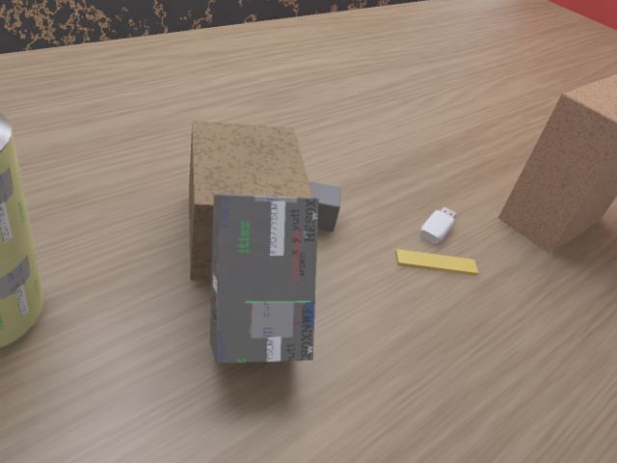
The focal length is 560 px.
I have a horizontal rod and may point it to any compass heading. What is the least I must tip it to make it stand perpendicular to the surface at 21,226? 0°
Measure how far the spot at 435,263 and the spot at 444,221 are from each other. 4.8 centimetres
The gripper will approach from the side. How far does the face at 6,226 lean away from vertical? 0°
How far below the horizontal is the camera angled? 40°
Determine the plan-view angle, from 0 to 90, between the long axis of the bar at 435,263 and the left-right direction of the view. 0°
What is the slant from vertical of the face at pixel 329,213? 0°
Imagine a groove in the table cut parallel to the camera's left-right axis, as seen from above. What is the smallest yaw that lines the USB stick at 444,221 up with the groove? 56°
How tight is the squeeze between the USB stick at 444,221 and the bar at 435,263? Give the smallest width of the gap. 1.4 centimetres
